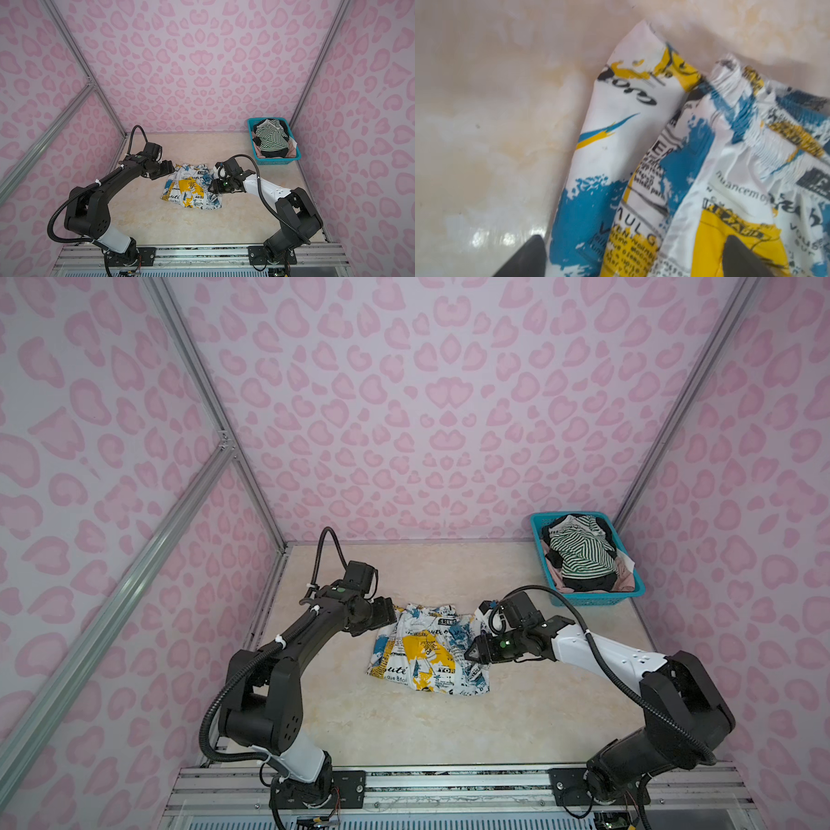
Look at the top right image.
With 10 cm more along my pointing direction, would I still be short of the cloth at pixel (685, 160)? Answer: No
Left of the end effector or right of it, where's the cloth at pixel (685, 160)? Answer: Right
